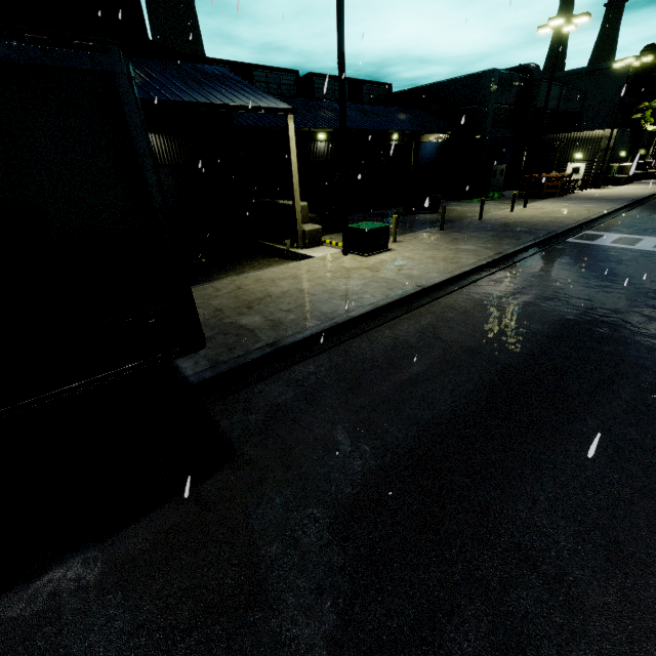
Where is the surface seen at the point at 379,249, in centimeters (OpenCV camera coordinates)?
(212, -321, 1343)

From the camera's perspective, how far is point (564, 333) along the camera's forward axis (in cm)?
733

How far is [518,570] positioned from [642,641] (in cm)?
91

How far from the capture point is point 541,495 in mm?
3895

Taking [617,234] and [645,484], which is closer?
[645,484]

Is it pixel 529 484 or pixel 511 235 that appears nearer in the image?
pixel 529 484

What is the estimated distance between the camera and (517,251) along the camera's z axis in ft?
42.3

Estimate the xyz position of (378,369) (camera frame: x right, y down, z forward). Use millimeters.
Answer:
(992, 812, 6414)

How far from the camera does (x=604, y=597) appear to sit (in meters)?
2.98

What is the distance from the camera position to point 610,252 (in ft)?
42.2

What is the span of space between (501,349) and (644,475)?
3.14 m

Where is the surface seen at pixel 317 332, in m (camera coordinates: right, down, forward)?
(-0.24, 0.10, 7.35)

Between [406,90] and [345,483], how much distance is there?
137ft

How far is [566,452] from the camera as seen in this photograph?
443cm

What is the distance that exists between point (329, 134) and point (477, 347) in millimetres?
27616

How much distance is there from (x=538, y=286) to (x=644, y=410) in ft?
18.8

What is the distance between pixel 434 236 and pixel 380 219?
272 inches

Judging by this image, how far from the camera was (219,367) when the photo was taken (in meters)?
6.21

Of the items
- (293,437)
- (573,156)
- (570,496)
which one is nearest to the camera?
(570,496)

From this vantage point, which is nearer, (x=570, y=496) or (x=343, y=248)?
(x=570, y=496)

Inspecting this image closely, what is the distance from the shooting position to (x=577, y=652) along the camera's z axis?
2.66 metres

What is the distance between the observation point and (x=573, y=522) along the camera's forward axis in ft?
11.8

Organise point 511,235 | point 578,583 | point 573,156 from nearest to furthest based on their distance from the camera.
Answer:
1. point 578,583
2. point 511,235
3. point 573,156
